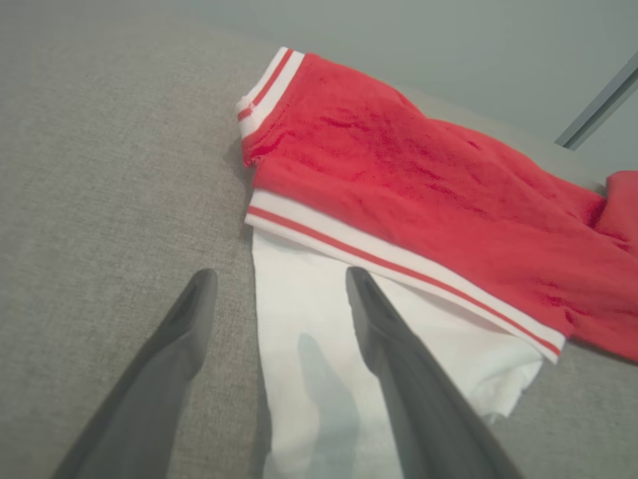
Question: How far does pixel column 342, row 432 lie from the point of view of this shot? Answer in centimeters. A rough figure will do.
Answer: 11cm

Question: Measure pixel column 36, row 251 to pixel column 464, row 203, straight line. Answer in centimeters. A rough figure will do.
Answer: 20cm

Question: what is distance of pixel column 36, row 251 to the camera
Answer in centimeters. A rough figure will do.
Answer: 11cm

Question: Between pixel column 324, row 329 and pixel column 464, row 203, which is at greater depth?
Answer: pixel column 464, row 203

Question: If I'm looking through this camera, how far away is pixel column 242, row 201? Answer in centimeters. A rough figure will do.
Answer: 16cm

